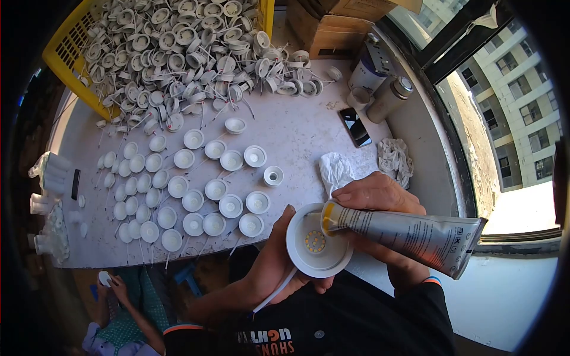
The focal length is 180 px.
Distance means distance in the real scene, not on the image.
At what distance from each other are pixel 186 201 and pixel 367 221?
0.537 metres

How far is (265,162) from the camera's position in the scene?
574 mm

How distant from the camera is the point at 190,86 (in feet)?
1.641

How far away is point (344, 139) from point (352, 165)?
0.330 feet

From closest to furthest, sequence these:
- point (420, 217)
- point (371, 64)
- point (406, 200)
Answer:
point (420, 217), point (406, 200), point (371, 64)

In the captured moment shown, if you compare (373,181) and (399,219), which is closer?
(399,219)

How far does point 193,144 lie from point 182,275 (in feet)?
3.209

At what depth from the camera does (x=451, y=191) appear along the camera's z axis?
446mm

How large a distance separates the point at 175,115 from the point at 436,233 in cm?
72.6

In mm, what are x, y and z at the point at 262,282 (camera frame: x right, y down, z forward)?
(-29, 108, 171)

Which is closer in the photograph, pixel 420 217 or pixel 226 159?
pixel 420 217

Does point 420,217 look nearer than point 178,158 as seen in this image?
Yes

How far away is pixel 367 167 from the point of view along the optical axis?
631mm

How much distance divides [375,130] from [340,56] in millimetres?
405

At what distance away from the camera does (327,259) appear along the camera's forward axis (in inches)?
6.48

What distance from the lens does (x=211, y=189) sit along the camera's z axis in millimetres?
528

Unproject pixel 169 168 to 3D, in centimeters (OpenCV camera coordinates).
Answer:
(-42.8, -4.9, 54.6)

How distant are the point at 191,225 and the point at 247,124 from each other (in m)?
0.387

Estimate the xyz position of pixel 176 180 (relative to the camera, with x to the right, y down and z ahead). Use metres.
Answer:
(-0.377, -0.003, 0.525)

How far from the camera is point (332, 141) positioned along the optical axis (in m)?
0.634

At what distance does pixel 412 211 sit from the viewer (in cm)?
12.5

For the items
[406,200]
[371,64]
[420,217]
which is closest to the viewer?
[420,217]

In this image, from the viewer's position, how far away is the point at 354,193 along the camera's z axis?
0.452ft
